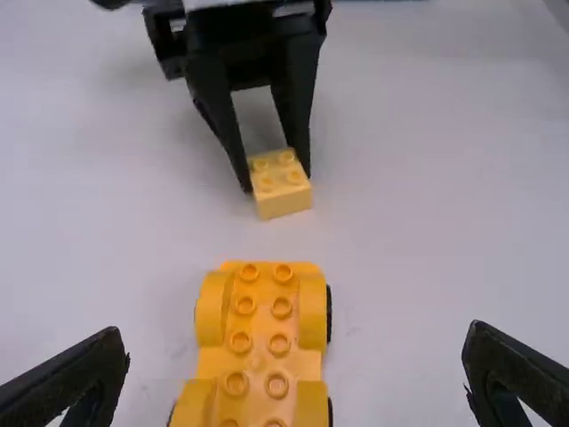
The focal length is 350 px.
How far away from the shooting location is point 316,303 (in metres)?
0.145

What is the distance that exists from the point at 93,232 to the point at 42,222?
0.121 feet

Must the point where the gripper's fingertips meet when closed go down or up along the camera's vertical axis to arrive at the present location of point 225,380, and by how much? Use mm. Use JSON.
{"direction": "down", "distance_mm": 29}

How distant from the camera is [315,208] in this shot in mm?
215

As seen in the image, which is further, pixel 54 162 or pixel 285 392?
pixel 54 162

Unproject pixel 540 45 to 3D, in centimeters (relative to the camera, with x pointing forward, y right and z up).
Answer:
(32.0, 23.1, 15.9)

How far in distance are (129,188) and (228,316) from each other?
0.128m

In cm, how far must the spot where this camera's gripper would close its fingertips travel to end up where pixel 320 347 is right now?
5.4

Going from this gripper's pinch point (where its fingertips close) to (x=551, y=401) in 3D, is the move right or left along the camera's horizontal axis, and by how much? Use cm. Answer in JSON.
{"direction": "right", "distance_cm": 4.7}

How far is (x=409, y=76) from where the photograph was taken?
0.297 meters

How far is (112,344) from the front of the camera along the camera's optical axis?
0.088 meters

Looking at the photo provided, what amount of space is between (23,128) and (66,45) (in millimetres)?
129

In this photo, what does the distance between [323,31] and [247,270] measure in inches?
5.48

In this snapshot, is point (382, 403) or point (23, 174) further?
point (23, 174)

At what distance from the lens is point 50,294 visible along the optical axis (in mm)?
186

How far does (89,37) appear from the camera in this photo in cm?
35.3

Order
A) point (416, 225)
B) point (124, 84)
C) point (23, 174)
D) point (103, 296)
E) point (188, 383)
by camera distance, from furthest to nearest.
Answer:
1. point (124, 84)
2. point (23, 174)
3. point (416, 225)
4. point (103, 296)
5. point (188, 383)

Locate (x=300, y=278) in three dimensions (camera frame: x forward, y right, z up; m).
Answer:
(0.157, 0.004, -0.028)

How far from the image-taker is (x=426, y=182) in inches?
8.86

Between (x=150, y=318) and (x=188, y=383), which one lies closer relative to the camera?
(x=188, y=383)

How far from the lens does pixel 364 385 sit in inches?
6.10

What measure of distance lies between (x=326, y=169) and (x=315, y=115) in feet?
0.192

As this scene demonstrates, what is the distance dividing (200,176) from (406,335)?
0.522 ft

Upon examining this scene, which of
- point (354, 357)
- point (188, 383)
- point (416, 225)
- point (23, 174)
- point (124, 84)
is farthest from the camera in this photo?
point (124, 84)

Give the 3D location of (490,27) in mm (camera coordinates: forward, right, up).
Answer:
(344, 198, 190)

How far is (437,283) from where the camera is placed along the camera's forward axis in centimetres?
18.3

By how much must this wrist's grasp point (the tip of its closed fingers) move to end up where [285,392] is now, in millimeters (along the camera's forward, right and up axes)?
(37, -3, -33)
